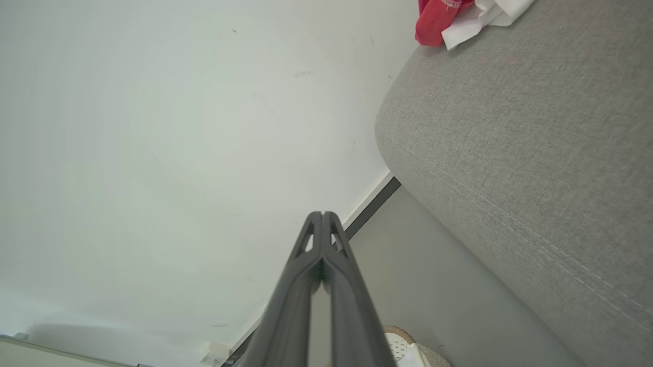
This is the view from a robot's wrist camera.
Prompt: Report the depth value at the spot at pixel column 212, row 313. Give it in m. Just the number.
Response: 0.937

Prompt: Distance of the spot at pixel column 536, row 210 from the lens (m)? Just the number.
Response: 0.165

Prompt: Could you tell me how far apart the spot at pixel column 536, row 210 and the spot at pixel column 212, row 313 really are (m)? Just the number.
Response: 1.048

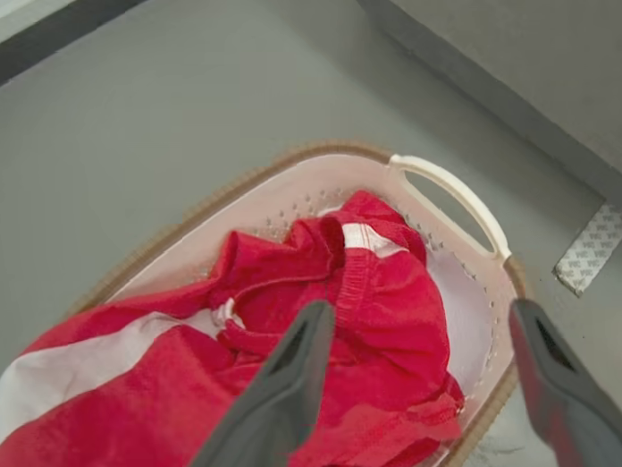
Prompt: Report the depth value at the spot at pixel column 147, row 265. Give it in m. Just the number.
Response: 0.328

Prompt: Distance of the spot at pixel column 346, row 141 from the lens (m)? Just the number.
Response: 0.349

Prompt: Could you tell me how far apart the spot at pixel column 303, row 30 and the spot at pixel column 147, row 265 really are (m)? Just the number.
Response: 0.436

